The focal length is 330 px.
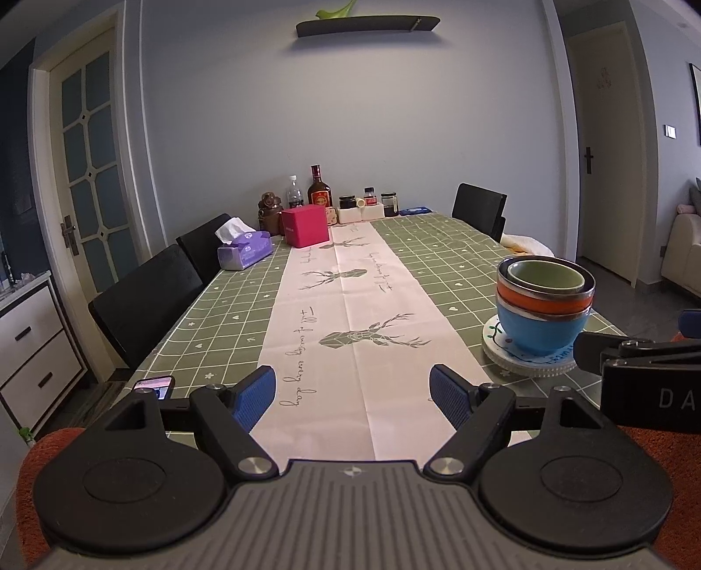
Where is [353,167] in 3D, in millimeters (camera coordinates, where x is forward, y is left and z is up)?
(1322, -8, 534)

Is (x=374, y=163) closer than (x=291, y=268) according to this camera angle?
No

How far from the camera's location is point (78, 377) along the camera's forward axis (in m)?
1.55

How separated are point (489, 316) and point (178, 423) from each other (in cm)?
49.2

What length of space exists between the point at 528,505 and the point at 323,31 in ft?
5.04

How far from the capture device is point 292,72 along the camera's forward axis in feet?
3.75

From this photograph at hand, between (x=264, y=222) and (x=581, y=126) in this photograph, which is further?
(x=581, y=126)

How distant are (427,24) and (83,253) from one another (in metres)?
2.21

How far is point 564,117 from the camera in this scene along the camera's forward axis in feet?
4.07

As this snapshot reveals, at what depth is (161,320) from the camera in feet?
2.00

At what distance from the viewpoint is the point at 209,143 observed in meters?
1.23

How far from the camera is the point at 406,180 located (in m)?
1.36

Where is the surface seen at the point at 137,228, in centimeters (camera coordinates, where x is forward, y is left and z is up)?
(131.4, 103.5, 31.0)

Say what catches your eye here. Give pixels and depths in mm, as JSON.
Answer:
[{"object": "plate", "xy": [526, 360], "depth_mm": 343}, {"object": "pink box", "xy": [306, 226], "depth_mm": 1021}, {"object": "tissue box", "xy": [244, 250], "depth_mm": 889}]

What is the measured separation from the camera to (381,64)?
1.16 metres

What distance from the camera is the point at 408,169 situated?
1.34 metres

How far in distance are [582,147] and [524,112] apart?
1.69m

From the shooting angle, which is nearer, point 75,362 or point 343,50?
point 343,50
